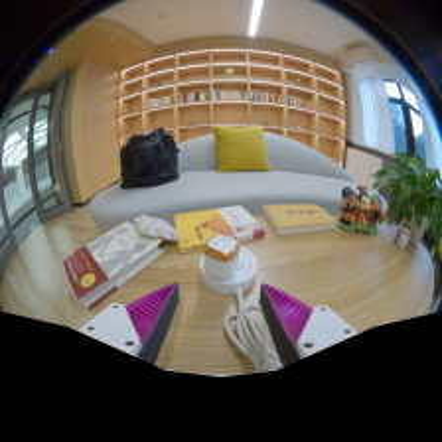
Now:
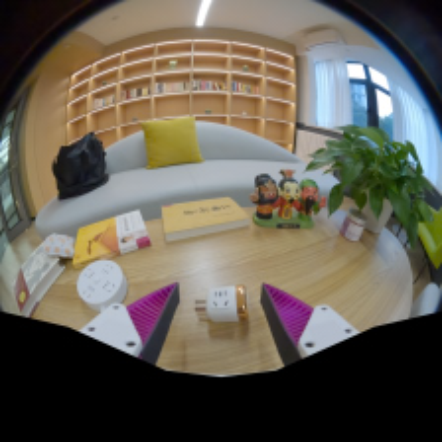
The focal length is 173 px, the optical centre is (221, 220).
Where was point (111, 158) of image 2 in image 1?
[181, 157]
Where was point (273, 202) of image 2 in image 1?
[353, 211]
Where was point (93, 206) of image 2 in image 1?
[171, 198]
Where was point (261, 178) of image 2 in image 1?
[346, 191]
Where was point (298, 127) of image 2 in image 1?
[348, 145]
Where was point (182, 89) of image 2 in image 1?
[240, 98]
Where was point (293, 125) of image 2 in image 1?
[343, 142]
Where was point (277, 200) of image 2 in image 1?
[356, 210]
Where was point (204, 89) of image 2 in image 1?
[261, 101]
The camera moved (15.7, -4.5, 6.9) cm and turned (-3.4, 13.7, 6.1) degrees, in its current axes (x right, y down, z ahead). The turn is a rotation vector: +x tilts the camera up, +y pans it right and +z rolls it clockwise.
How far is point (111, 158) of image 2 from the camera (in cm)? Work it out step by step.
Match in image 1: (181, 157)
Lens distortion: too large to triangulate
Depth ≈ 100.5 cm
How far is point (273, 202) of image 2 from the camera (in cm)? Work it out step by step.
Match in image 1: (353, 211)
Lens distortion: too large to triangulate
Depth ≈ 40.6 cm
